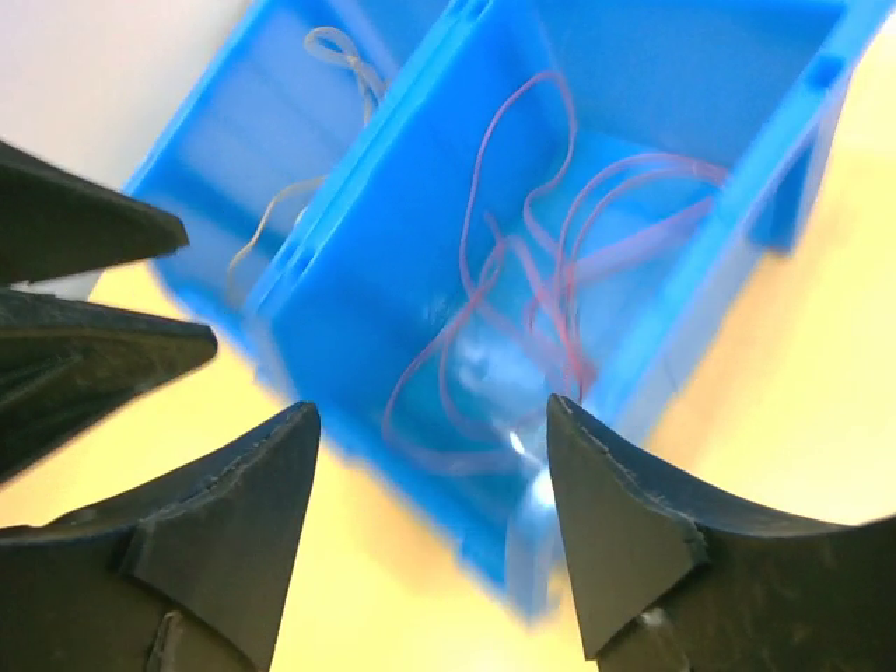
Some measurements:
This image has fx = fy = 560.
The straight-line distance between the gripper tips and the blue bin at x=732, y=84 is 19.3 cm.
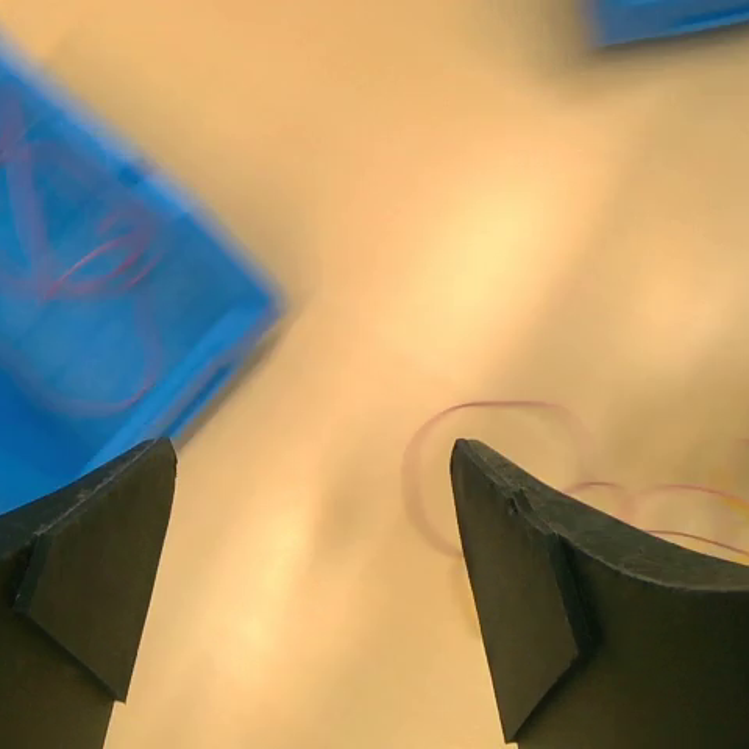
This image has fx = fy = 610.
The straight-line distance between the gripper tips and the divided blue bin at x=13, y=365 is 28.7 cm.
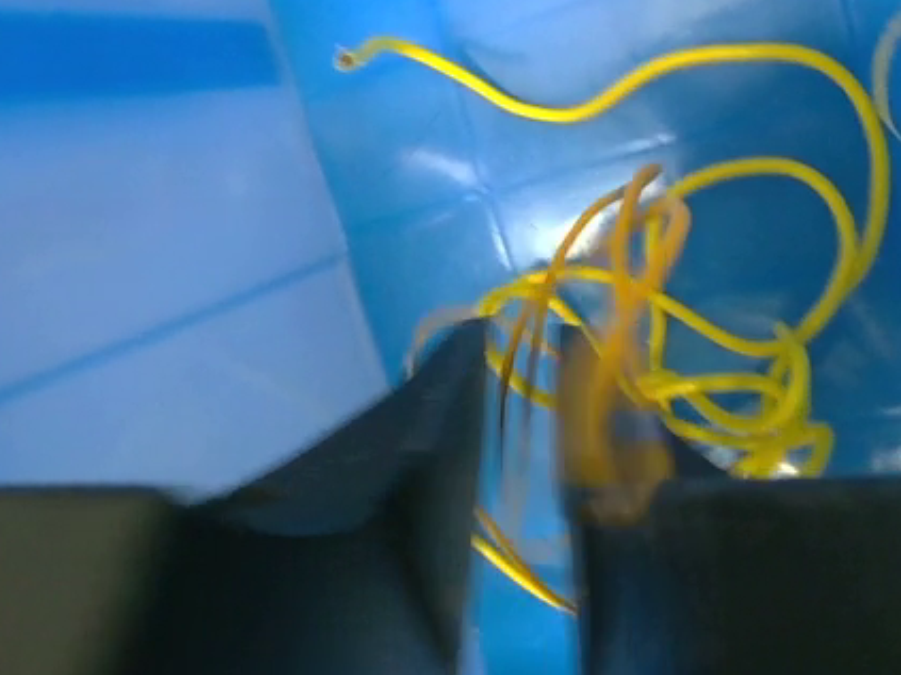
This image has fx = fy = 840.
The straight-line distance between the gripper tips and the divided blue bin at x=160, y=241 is 6.8 cm.
